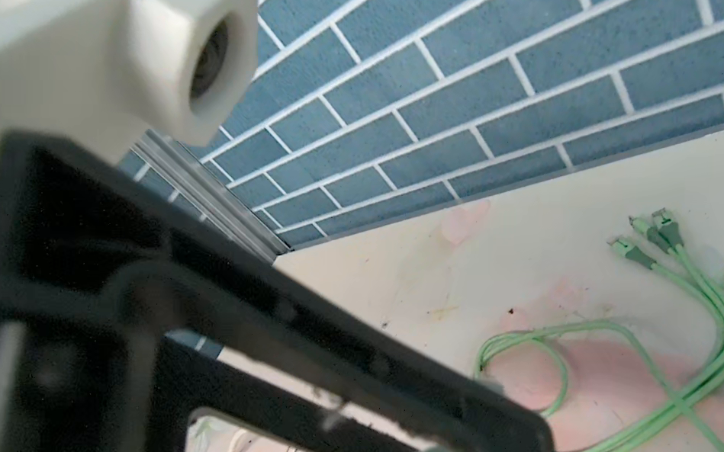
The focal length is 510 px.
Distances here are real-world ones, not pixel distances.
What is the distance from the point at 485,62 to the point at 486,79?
1.4 cm

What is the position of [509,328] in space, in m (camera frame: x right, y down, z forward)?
(0.100, 0.065, 0.329)

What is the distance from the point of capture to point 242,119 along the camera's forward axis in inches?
23.49

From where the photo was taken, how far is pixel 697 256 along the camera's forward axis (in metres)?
0.270

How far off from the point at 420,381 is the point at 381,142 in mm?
462

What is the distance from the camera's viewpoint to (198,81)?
0.404 feet

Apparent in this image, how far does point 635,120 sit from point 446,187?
19.1 cm

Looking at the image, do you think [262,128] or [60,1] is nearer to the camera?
[60,1]

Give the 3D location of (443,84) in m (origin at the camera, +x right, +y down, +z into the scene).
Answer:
(0.071, -0.106, 0.443)

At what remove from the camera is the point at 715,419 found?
8.09 inches

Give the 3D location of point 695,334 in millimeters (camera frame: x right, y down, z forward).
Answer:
(171, 51, 239)

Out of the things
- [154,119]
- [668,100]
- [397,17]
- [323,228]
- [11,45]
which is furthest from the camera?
[323,228]

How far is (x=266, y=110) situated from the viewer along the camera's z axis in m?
0.568

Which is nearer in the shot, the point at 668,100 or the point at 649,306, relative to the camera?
the point at 649,306

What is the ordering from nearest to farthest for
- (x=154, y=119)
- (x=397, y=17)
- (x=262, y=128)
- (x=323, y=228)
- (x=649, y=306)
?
(x=154, y=119) < (x=649, y=306) < (x=397, y=17) < (x=262, y=128) < (x=323, y=228)

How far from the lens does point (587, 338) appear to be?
0.283m

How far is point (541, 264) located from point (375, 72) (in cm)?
21.8

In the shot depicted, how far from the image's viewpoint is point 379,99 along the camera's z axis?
1.595 ft

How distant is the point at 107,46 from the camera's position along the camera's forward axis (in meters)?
0.110

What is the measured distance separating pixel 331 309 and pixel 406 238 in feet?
1.425

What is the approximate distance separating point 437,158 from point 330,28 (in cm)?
14.1

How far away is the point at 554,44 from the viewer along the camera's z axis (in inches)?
14.76

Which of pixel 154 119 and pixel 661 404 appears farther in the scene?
pixel 661 404
